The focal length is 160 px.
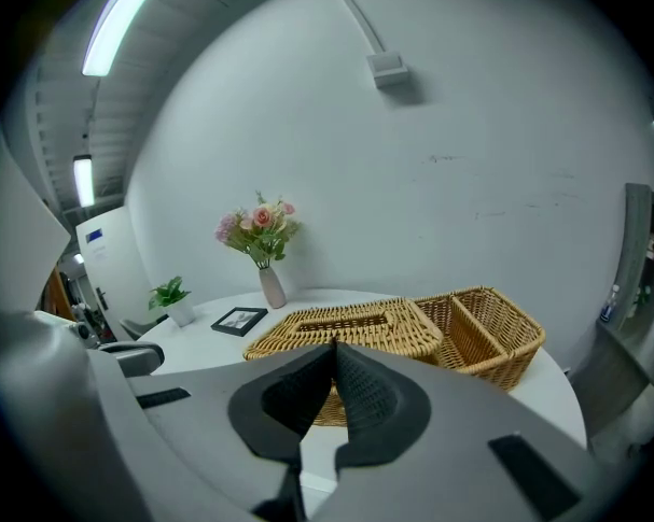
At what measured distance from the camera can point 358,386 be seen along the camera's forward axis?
0.263ft

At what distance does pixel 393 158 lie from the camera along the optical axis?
1.187 ft

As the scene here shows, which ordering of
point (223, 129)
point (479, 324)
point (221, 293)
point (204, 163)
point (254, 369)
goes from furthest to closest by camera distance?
1. point (221, 293)
2. point (204, 163)
3. point (223, 129)
4. point (479, 324)
5. point (254, 369)

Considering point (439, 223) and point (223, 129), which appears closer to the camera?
point (439, 223)

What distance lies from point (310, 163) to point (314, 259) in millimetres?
305

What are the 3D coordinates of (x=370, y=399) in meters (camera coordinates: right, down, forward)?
(0.022, 0.074, 0.069)

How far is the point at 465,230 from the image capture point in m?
0.347

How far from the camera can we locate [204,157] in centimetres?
58.7

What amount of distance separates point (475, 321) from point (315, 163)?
514 millimetres

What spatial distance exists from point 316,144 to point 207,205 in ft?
1.947

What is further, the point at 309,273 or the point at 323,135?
the point at 309,273

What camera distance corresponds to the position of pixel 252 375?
69 millimetres

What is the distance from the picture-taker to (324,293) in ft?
1.749

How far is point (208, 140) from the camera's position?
21.67 inches

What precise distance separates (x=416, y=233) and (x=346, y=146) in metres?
0.305

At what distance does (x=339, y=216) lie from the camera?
1.523 feet

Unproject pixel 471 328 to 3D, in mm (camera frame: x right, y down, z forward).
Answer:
(183, 87, 155)

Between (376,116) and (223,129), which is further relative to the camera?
(223,129)

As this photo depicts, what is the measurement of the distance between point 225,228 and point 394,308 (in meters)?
0.413

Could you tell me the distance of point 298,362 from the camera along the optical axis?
0.285 feet

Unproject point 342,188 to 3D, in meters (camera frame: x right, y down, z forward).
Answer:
(0.042, -0.204, 0.436)

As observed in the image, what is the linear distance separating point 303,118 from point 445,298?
0.586 metres

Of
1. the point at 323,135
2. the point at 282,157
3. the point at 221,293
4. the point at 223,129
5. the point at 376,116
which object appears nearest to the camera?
the point at 376,116
